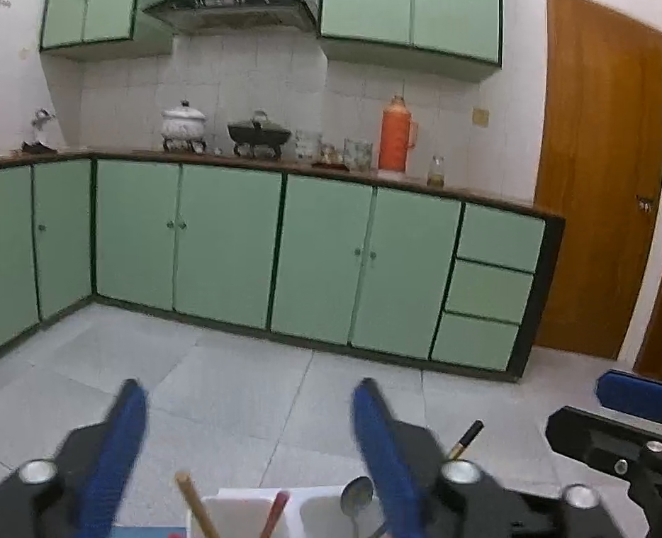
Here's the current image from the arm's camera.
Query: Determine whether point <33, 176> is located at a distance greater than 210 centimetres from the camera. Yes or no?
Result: No.
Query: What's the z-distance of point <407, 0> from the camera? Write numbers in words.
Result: One hundred fifty-seven centimetres.
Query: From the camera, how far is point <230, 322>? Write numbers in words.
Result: One hundred ninety-four centimetres.
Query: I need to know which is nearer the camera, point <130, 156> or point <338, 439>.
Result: Point <338, 439>.
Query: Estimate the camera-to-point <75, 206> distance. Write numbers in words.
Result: One hundred seventy-three centimetres.
